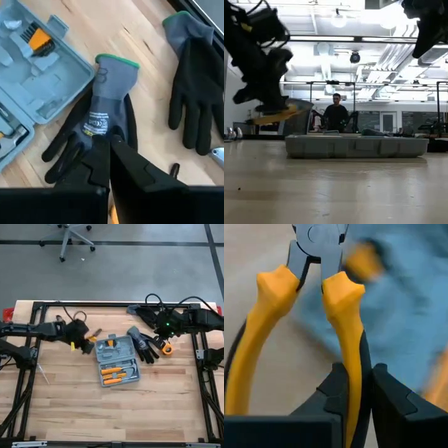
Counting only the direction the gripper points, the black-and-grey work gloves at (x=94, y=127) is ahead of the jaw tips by 18.0 cm.
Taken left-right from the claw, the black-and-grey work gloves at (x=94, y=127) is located 0.7 cm to the left.
